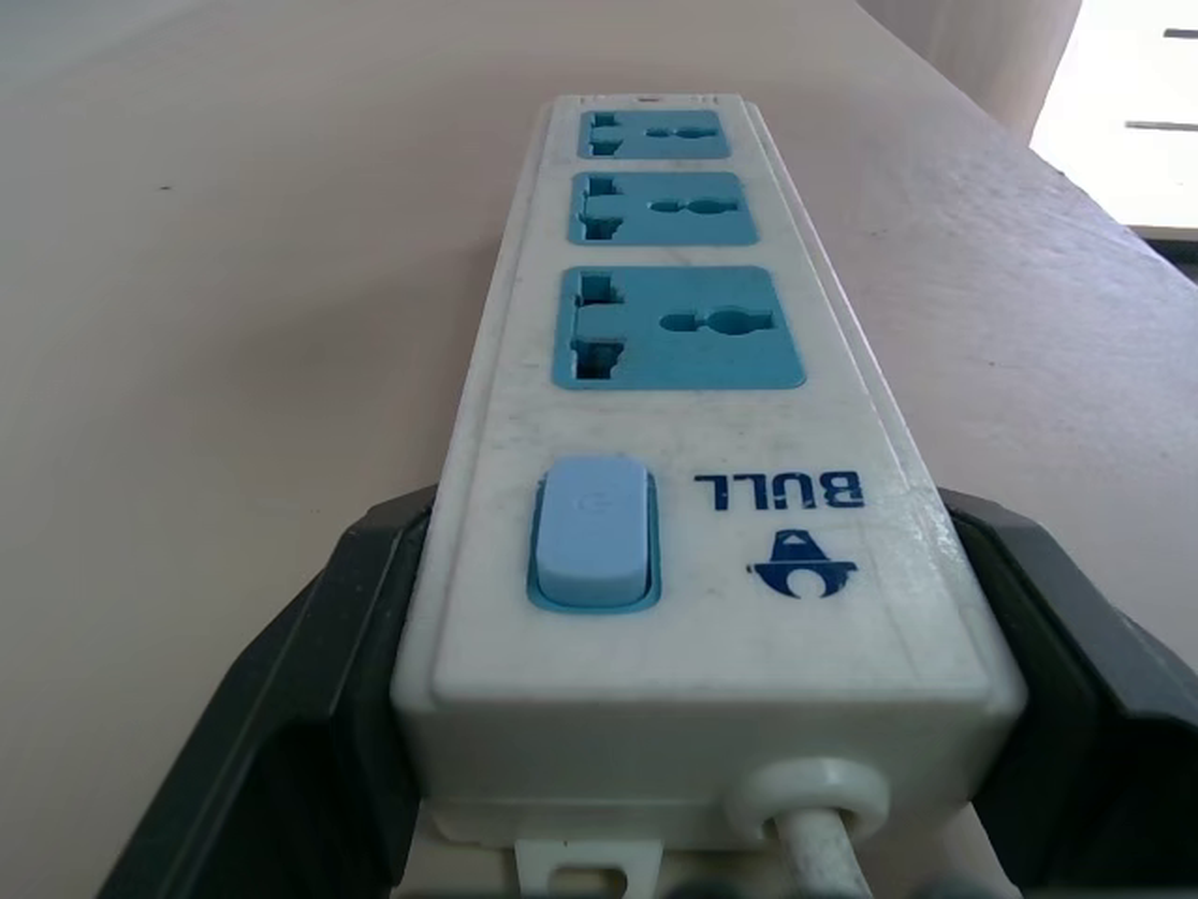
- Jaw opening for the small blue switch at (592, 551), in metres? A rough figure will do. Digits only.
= 0.01
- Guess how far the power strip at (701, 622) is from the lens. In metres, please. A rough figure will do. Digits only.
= 0.07
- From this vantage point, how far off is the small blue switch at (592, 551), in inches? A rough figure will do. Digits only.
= 3
